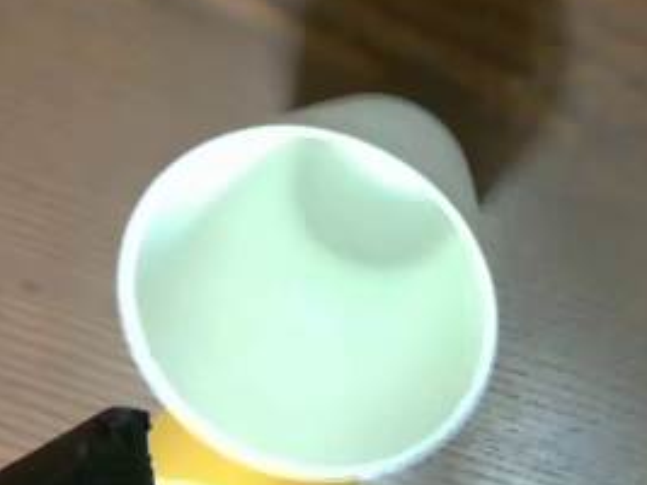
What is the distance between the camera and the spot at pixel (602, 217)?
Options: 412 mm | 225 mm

225 mm

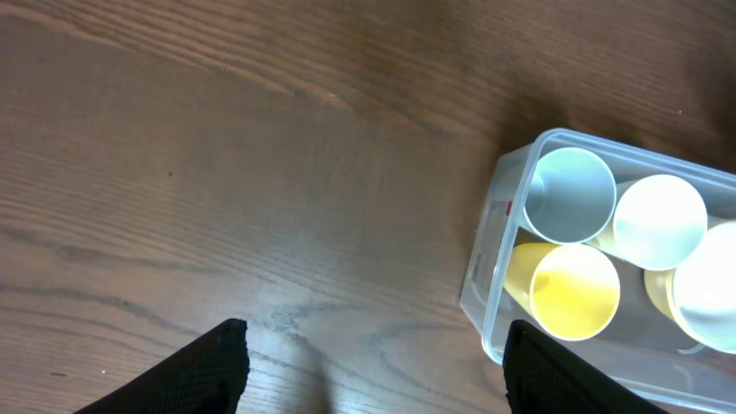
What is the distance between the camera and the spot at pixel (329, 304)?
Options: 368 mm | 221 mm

368 mm

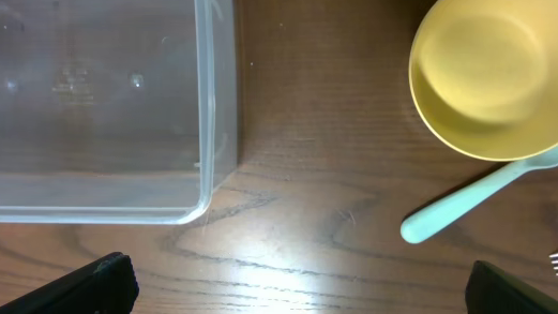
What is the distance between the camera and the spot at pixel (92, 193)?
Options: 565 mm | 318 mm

318 mm

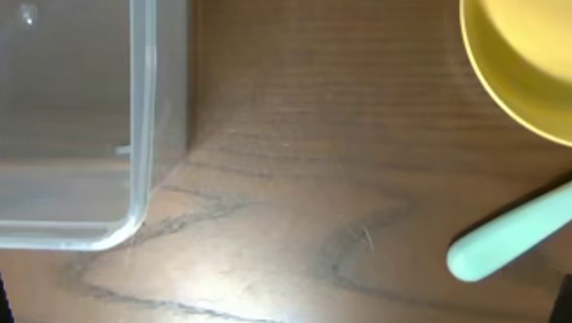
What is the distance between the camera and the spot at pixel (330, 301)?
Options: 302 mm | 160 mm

302 mm

